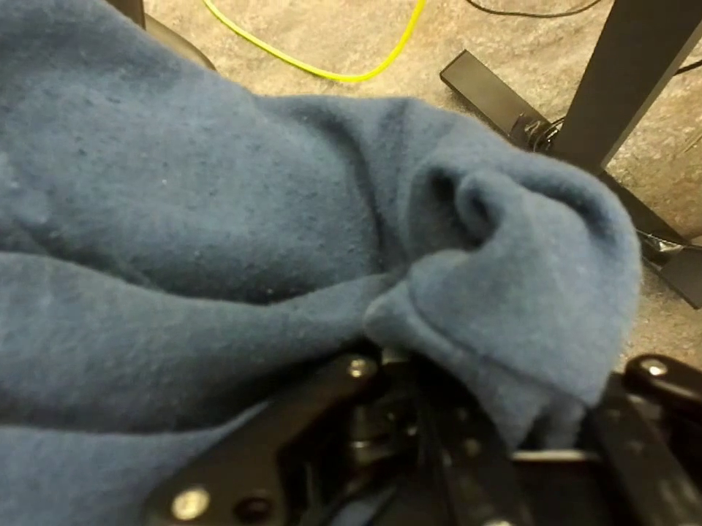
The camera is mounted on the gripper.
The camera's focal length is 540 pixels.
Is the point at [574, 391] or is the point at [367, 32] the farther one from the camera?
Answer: point at [367, 32]
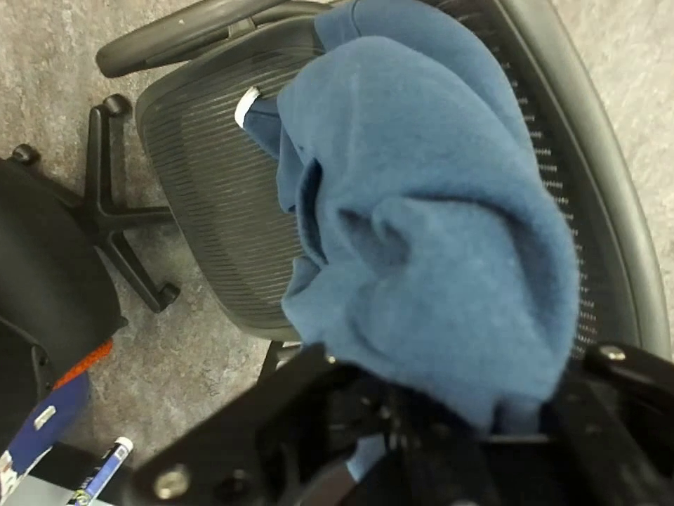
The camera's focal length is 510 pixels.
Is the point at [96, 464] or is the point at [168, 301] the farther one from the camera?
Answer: point at [96, 464]
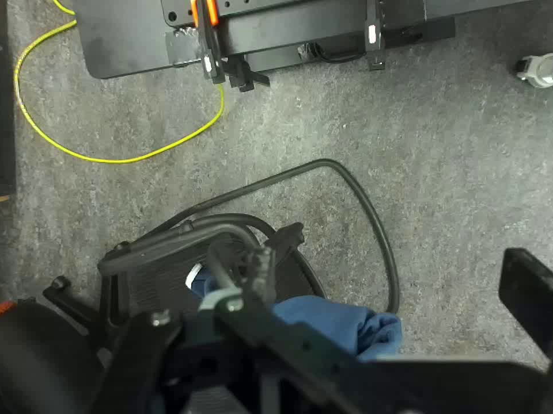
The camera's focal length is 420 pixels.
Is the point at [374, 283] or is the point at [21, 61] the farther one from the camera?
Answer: point at [21, 61]
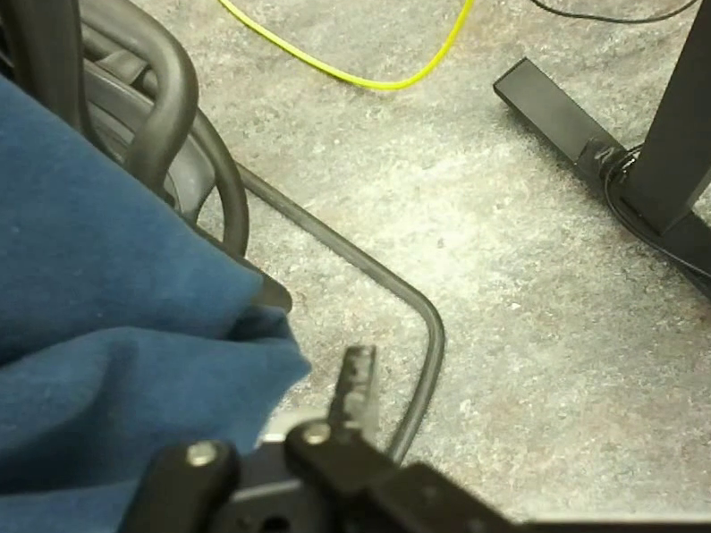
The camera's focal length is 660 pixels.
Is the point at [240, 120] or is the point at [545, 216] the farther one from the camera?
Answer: point at [240, 120]
